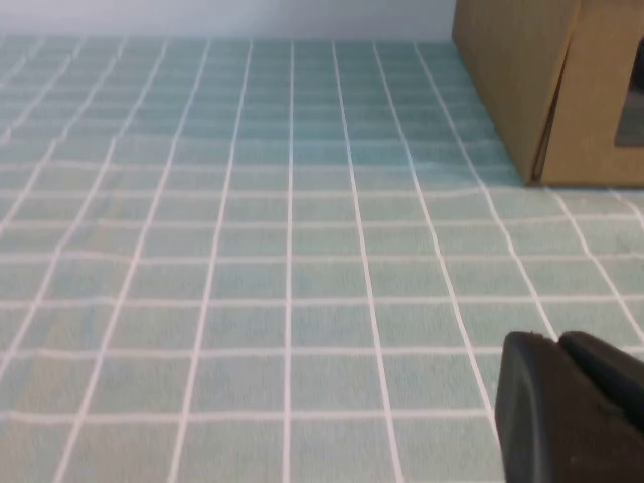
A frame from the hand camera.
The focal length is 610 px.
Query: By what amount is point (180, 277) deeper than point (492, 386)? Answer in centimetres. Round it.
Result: 7 cm.
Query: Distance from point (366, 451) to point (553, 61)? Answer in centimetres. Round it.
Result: 29 cm.
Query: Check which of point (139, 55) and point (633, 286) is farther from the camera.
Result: Point (139, 55).
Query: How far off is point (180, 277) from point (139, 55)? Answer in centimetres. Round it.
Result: 40 cm.
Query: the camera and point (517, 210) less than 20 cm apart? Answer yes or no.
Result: No.
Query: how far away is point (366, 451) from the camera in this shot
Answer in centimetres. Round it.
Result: 27 cm.
